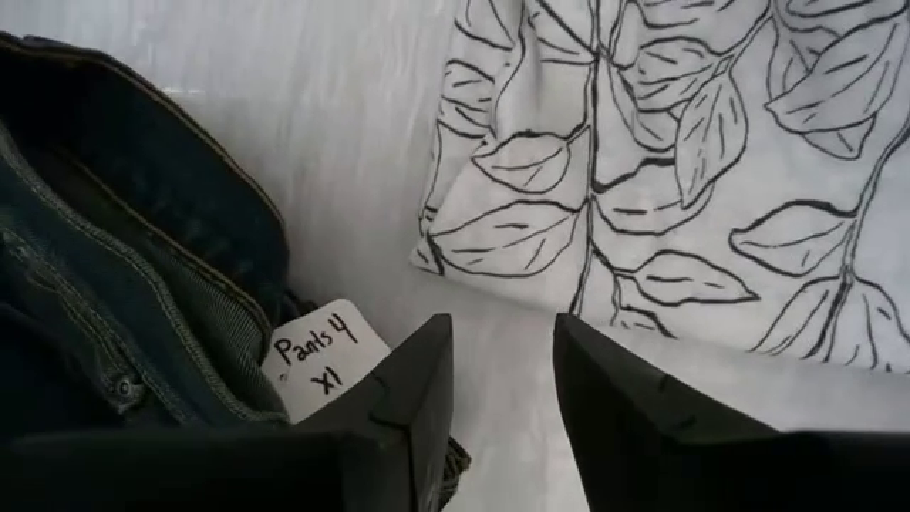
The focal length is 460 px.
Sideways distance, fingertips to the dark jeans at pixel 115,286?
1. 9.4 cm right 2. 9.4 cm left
2
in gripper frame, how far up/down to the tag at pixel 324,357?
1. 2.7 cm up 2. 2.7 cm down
2
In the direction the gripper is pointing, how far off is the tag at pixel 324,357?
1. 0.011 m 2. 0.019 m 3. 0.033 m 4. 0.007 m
3
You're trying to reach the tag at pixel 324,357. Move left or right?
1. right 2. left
2
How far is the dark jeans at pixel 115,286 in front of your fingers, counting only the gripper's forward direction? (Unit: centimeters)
0.6 cm
